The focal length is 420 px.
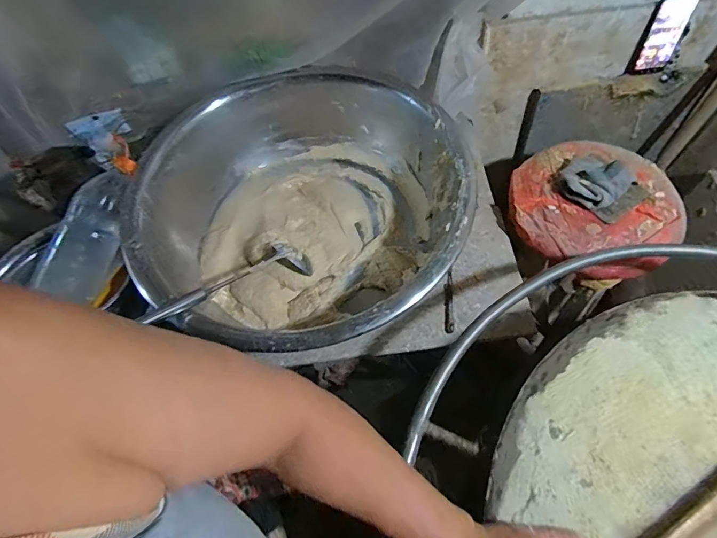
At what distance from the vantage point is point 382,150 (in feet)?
3.071

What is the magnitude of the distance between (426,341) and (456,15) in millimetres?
601

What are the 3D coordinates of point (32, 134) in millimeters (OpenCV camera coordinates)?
(-806, -335, 1093)

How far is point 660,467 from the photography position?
44.5cm

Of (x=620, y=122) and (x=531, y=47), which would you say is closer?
(x=531, y=47)

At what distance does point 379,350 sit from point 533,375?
313 millimetres

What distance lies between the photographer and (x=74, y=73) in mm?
969

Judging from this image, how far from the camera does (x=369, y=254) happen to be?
2.788ft

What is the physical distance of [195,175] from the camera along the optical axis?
89.0cm

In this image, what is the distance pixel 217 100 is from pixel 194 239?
28.7cm

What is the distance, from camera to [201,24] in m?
0.880

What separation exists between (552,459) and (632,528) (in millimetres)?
94

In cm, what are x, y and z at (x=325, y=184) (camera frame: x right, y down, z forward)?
(-7.2, -19.1, 94.2)

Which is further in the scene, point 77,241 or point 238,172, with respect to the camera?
point 238,172

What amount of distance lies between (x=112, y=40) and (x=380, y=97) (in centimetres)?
56.4

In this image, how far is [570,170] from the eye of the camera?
794mm

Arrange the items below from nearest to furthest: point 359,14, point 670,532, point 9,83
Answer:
1. point 670,532
2. point 359,14
3. point 9,83

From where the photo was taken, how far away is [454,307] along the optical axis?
782 mm

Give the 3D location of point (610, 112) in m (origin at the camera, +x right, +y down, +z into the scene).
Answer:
(0.615, -0.382, 0.976)

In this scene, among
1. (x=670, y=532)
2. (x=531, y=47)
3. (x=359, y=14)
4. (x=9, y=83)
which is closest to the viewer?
(x=670, y=532)

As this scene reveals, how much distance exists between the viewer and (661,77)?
907 millimetres

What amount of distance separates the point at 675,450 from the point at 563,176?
508 millimetres

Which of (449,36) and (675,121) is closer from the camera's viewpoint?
(449,36)
